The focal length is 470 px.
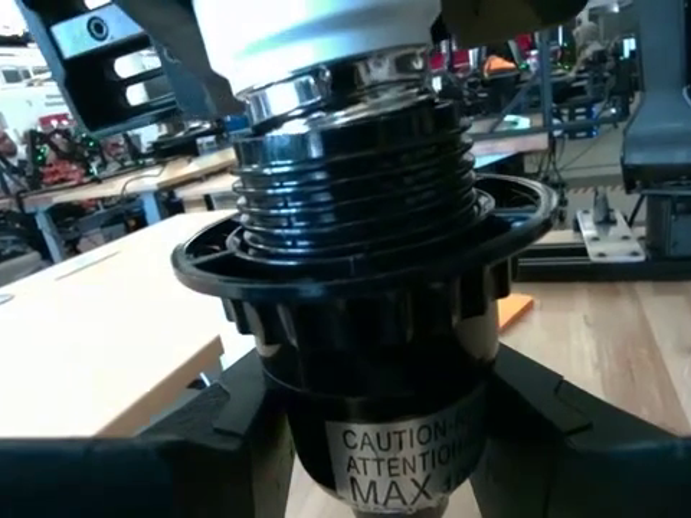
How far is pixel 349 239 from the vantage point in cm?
6.5

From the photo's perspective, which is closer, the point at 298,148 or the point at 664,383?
the point at 298,148

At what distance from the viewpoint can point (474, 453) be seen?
0.077 meters

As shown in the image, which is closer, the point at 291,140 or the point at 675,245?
the point at 291,140

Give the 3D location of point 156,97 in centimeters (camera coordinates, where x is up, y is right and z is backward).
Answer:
(4.9, -5.7, -13.8)

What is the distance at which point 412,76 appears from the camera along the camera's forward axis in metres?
0.068

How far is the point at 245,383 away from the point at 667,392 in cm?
36.4

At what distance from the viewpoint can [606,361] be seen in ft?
1.243

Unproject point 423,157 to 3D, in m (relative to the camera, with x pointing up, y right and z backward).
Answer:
(0.014, 0.011, -0.065)

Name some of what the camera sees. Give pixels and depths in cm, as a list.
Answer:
- black socket [363,288]: 6.0 cm

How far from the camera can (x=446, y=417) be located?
0.072 m

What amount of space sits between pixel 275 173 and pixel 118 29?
0.098 m

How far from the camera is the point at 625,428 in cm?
6.1

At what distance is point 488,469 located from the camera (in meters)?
0.079

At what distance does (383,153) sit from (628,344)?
417 millimetres

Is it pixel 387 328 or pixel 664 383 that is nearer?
pixel 387 328

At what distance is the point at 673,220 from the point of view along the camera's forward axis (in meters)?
0.462
